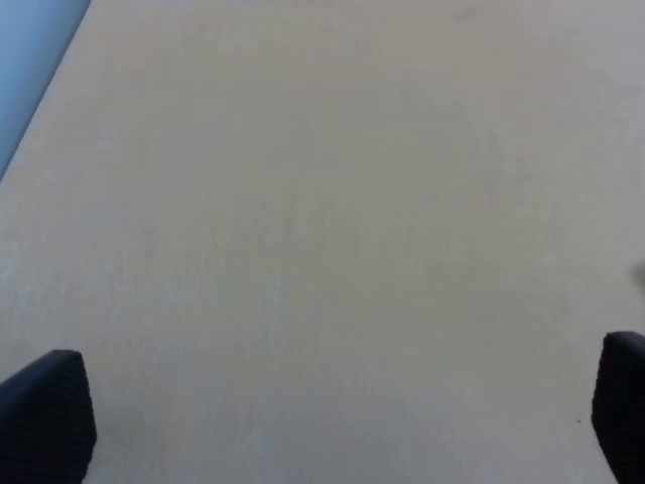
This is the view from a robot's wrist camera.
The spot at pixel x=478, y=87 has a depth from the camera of 0.503 m.
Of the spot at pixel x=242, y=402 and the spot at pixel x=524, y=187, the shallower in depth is the spot at pixel x=242, y=402.
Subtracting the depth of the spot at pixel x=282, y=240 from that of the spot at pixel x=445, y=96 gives 0.076 m.
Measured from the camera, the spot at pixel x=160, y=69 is 0.509 m away.
